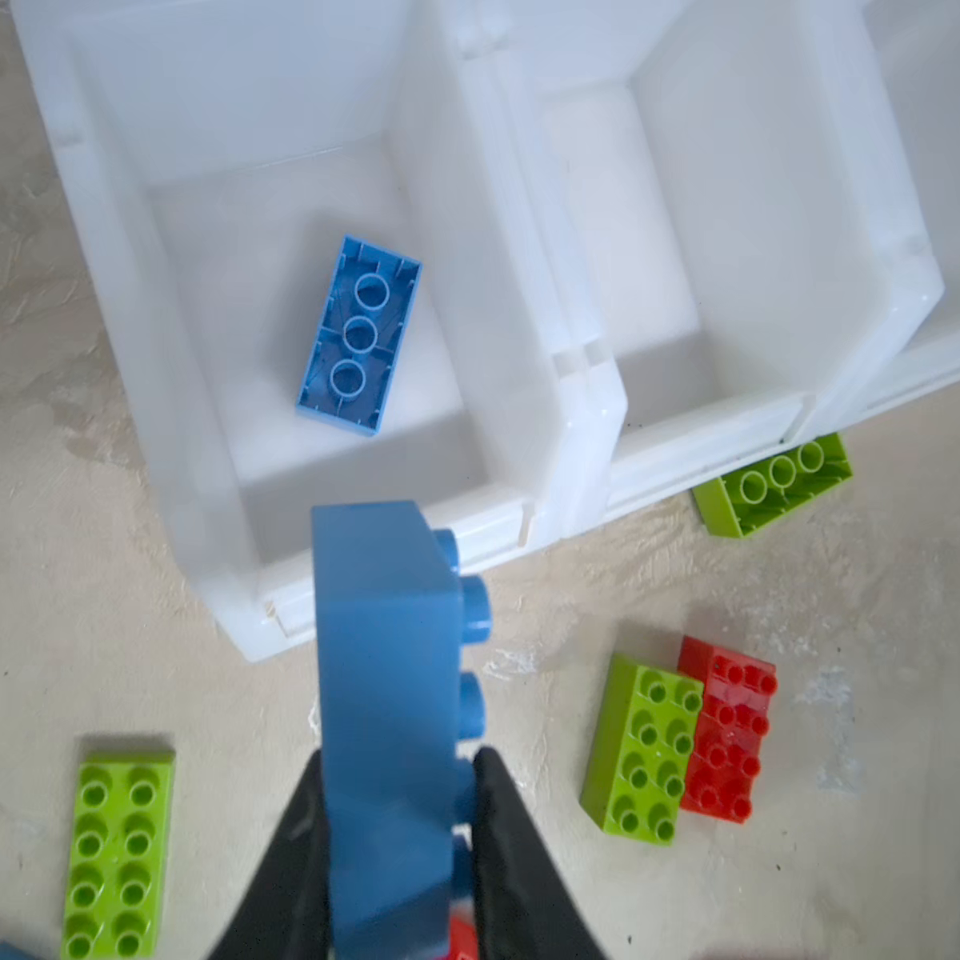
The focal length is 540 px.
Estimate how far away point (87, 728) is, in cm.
20.1
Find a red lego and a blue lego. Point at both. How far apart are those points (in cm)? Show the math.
Red lego: at (738, 678), depth ≈ 22.3 cm
Blue lego: at (397, 608), depth ≈ 6.8 cm
Gap in the image plane ≈ 15.6 cm
Depth gap = 22.3 − 6.8 = 15.5 cm
Total distance = √(gap in the image plane² + depth gap²) = √(15.6² + 15.5²) = 22.0 cm
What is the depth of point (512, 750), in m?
0.23
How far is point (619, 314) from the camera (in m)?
0.24
